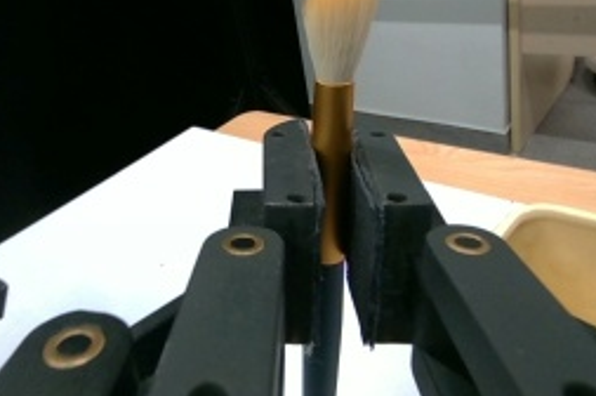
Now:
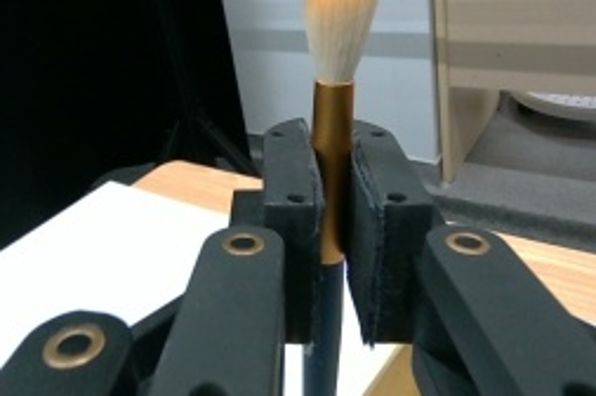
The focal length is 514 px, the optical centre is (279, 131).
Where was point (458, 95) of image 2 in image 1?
[530, 62]
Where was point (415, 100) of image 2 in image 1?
[484, 67]
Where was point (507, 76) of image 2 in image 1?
[586, 41]
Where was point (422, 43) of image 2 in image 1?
[494, 8]
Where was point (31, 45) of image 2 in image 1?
[106, 14]
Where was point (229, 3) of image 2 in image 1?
out of view
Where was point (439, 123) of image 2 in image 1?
[509, 91]
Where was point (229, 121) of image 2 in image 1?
[293, 89]
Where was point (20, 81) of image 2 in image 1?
[96, 48]
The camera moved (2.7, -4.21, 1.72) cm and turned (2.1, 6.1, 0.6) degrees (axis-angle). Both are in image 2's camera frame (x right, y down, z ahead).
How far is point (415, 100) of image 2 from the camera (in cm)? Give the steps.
In image 1: (484, 67)
Lens distortion: small
Without the rotation = (484, 67) rotated by (-2.1, -6.1, -0.6) degrees = (422, 86)
Shift in y = 86 - 100 = -14 px
Pixels from centre = 86 - 131 = -45 px
Depth = (focal length * move down - pixels from centre * move ahead) / shift = (514 * (-4.21) - (-45) * 1.72) / (-14) = (-2163.94 - (-77.4)) / (-14) = -2086.54 / (-14) = 149.0 cm
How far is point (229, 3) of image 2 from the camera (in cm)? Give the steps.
In image 1: out of view, so can't triangulate
Depth ~ 172.9 cm
